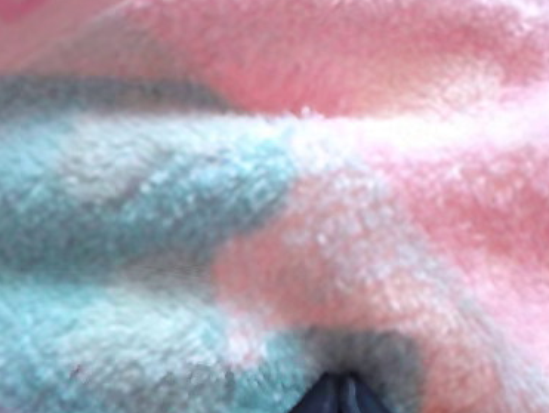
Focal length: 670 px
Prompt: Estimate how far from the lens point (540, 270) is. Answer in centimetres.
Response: 14.2 cm.

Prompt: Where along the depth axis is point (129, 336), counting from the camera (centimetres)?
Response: 12.5 cm.

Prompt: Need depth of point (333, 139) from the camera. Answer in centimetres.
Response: 14.0 cm.

